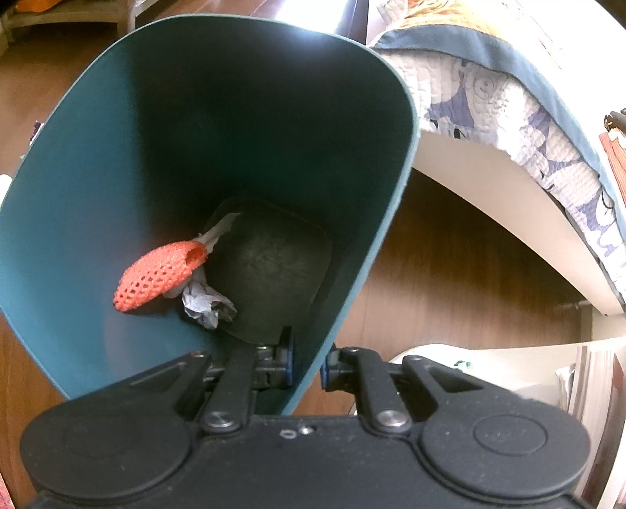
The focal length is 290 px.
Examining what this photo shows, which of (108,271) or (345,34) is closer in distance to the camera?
(108,271)

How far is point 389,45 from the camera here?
24.4 centimetres

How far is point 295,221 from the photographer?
1.117 ft

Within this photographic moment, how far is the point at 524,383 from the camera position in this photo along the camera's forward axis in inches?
13.38

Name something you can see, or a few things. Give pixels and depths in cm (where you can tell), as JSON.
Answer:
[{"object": "brown wood floor", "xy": [450, 266], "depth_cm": 62.9}, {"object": "teal trash bin", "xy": [78, 219], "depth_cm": 17.6}, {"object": "orange foam net", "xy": [160, 274]}, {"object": "crumpled grey paper", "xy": [207, 304]}]

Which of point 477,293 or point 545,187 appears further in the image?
point 477,293

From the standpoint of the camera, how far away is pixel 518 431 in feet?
0.148

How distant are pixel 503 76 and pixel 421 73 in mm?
93

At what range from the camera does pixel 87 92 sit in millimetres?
129

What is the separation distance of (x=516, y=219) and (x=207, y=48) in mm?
560

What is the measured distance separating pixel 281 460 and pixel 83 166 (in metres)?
0.231

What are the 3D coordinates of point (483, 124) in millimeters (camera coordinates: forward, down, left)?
(246, -159, -190)

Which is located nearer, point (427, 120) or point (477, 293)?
point (427, 120)

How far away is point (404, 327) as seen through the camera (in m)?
0.546

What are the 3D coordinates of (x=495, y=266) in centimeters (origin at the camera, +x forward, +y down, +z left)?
(70.9, -1.1, -52.9)

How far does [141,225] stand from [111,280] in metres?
0.060

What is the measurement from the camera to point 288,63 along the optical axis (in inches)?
5.05

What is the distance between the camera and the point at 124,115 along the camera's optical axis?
0.545ft
